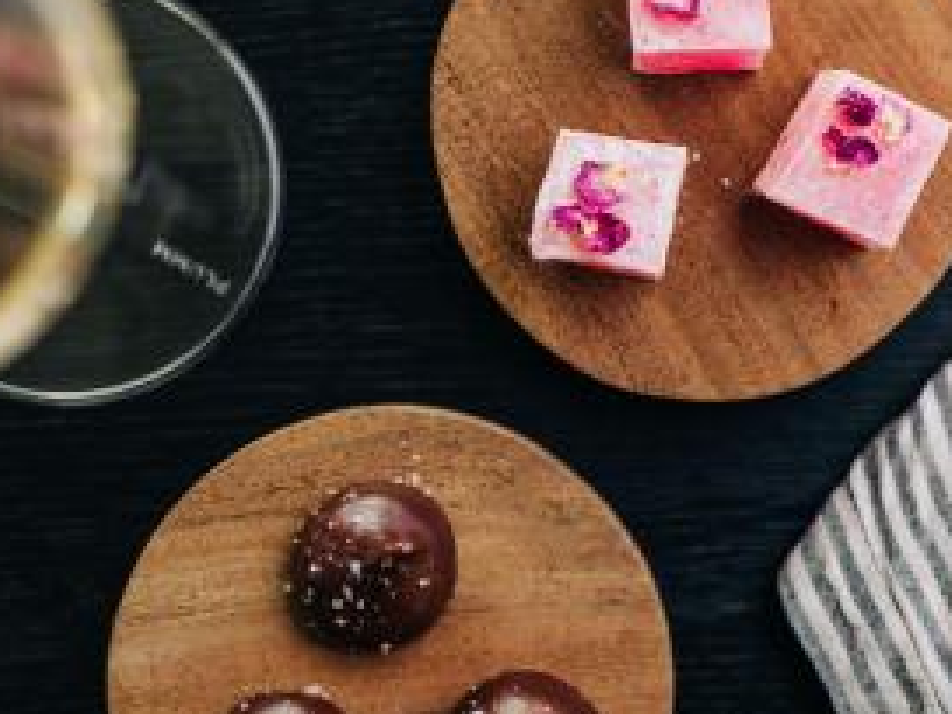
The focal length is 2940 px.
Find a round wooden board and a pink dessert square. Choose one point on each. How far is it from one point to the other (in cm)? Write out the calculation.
Round wooden board: pixel (404, 694), depth ≈ 53.1 cm
Pink dessert square: pixel (855, 159), depth ≈ 51.8 cm
Gap in the image plane ≈ 12.5 cm
Depth gap = 53.1 − 51.8 = 1.3 cm
Distance = √(gap in the image plane² + depth gap²) = √(12.5² + 1.3²) = 12.6 cm
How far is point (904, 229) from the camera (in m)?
0.530
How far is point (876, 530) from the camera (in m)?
0.544
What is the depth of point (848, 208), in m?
0.520
